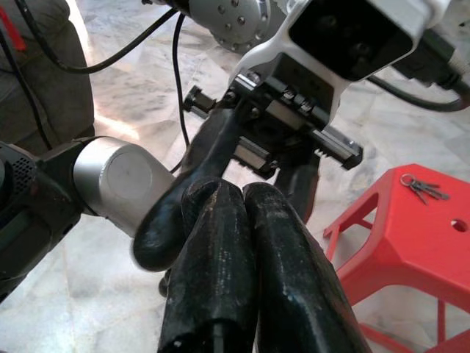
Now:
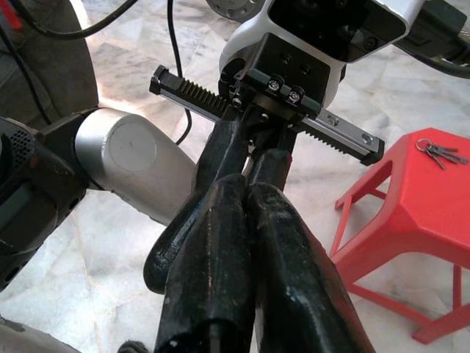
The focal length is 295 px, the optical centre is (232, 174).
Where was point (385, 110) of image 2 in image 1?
[373, 142]
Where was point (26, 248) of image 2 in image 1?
[17, 274]
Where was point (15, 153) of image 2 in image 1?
[17, 180]
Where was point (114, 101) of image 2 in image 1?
[110, 120]
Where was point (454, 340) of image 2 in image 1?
out of view
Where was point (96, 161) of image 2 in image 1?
[93, 188]
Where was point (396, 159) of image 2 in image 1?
[382, 191]
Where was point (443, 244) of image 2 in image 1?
[427, 278]
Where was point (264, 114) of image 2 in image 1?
moved
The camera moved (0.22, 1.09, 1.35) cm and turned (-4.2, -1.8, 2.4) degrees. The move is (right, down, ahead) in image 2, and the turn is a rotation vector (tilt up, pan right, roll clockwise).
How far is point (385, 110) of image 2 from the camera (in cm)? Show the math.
Match in image 1: (373, 142)
Lens distortion: small
Corrected for the turn = (373, 142) rotated by (4.2, 1.8, -2.4) degrees = (384, 113)
Parallax in y = 113 - 110 = 3 px, too small to triangulate
Estimated depth ≈ 110.8 cm
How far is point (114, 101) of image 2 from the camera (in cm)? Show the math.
Match in image 1: (110, 120)
Lens distortion: small
Corrected for the turn = (110, 120) rotated by (4.2, 1.8, -2.4) degrees = (116, 103)
Parallax in x = 116 - 114 = 2 px, too small to triangulate
Estimated depth ≈ 123.3 cm
